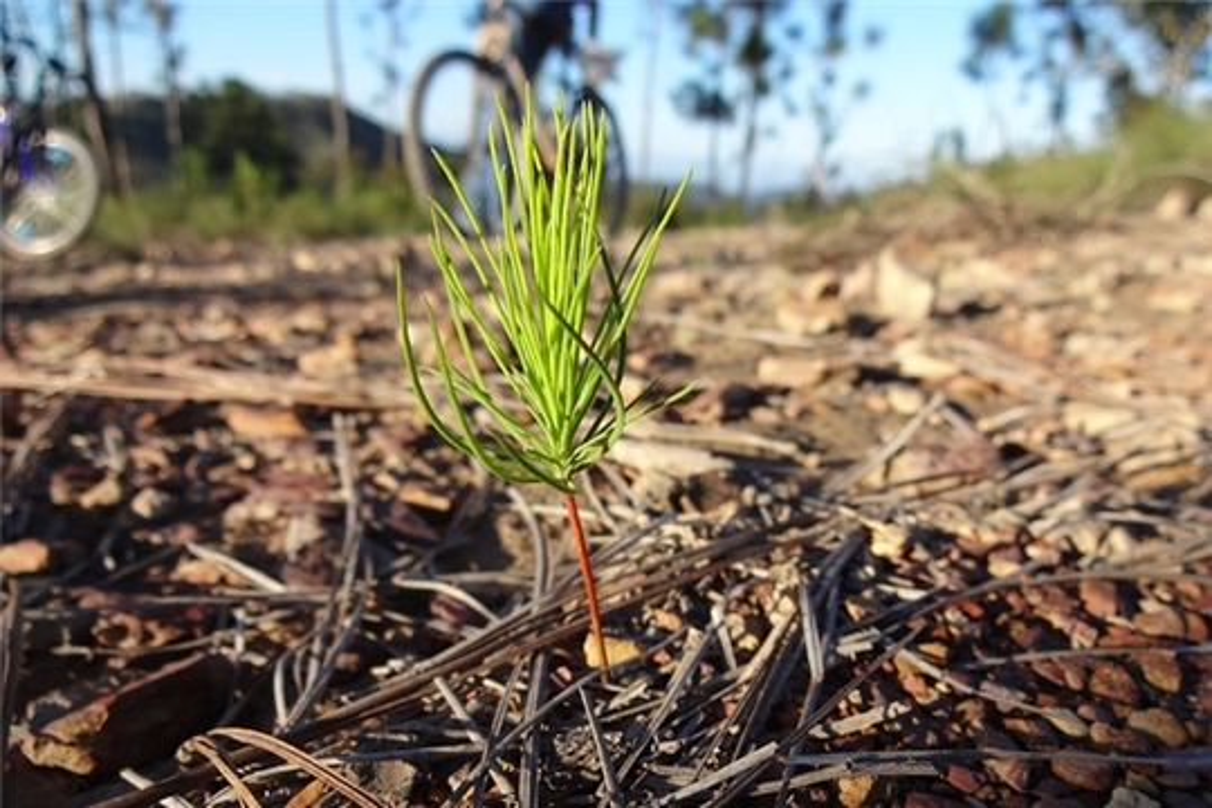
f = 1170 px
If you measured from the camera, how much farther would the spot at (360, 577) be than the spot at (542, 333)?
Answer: The spot at (360, 577) is 61 millimetres farther back.
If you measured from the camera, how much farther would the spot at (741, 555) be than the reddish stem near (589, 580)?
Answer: The spot at (741, 555) is 36 millimetres farther back.
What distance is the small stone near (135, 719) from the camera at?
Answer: 186 millimetres or so.
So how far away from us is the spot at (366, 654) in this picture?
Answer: Somewhere near 206 millimetres.
